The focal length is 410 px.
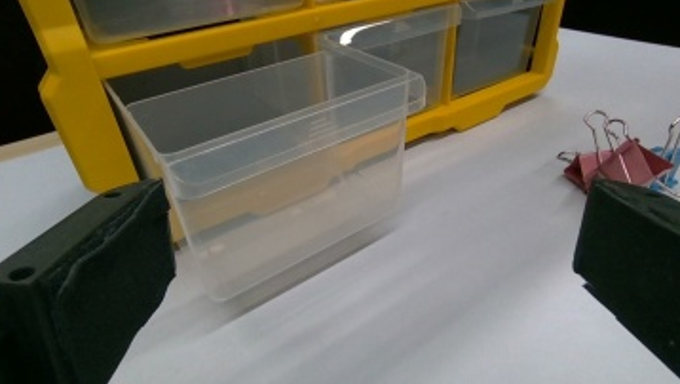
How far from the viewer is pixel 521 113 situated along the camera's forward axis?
0.379 metres

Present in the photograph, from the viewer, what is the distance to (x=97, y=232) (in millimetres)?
71

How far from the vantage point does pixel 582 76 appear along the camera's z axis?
0.446m

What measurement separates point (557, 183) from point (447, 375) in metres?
0.176

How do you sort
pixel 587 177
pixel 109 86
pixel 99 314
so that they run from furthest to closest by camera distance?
pixel 587 177
pixel 109 86
pixel 99 314

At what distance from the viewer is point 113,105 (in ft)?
0.653

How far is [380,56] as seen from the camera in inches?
11.24

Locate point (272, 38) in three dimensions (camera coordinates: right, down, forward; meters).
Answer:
(-0.037, -0.085, 0.229)

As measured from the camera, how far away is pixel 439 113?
1.095ft

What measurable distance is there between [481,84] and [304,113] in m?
0.254

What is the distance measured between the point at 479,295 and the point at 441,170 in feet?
0.395

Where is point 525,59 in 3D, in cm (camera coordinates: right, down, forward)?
(17.6, -12.6, 38.8)

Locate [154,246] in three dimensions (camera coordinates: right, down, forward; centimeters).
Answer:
(-3.8, 1.1, 8.5)

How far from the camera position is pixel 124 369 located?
18.6cm

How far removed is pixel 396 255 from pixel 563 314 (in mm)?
89

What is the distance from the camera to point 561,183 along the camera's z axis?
0.286 m

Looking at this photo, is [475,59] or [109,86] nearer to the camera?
[109,86]

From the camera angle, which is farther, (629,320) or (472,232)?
(472,232)

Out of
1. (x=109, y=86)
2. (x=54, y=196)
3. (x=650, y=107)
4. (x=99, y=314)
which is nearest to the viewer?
(x=99, y=314)

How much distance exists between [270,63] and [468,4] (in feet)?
0.528

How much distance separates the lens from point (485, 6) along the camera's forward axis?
1.018ft

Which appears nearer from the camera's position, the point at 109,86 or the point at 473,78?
the point at 109,86

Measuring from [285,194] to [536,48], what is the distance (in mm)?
324
